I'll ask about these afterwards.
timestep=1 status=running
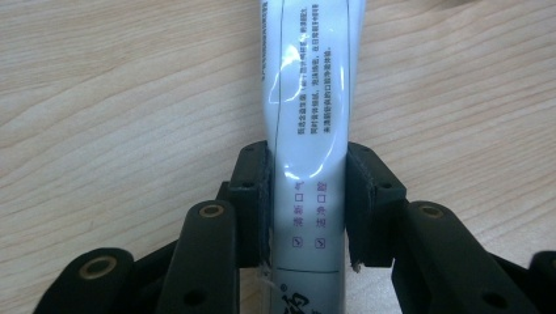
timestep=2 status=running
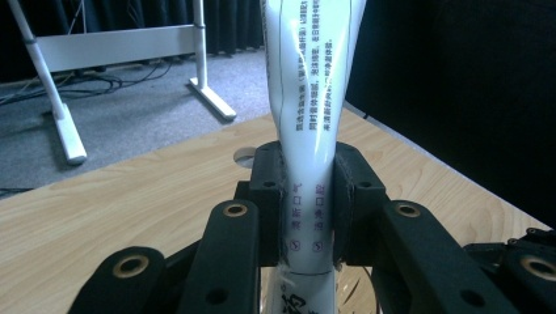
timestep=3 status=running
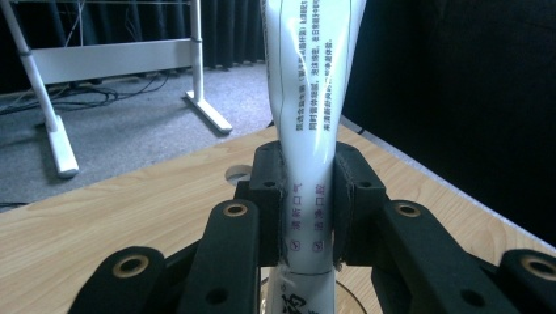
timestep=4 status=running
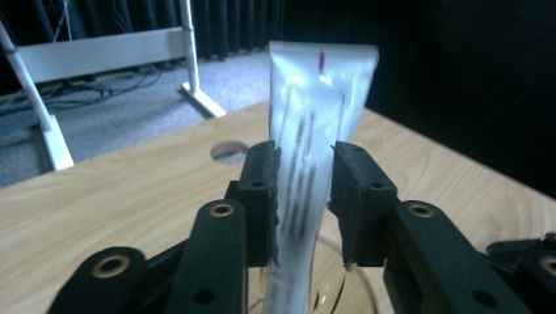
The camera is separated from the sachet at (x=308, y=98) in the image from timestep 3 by 8.9 cm.
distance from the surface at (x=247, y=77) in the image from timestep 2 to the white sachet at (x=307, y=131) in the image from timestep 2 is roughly 207.9 cm
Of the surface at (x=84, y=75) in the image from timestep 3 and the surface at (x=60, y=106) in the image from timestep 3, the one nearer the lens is the surface at (x=84, y=75) in the image from timestep 3.
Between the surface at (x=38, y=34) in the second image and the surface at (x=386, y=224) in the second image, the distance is 204.4 cm.
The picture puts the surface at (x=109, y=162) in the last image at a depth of 33.5 cm.
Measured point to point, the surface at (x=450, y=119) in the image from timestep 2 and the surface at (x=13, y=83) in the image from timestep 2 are 230.3 cm apart.
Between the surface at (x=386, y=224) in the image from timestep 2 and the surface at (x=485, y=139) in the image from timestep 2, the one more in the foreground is the surface at (x=386, y=224) in the image from timestep 2.
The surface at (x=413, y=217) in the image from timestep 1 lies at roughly 6.7 cm from the camera.
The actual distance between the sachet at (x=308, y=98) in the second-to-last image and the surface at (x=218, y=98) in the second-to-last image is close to 193.0 cm.
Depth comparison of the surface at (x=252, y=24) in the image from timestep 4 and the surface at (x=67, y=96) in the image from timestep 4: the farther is the surface at (x=252, y=24) in the image from timestep 4.
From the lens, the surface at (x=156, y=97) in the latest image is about 176.4 cm away.
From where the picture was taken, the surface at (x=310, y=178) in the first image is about 8.9 cm away.
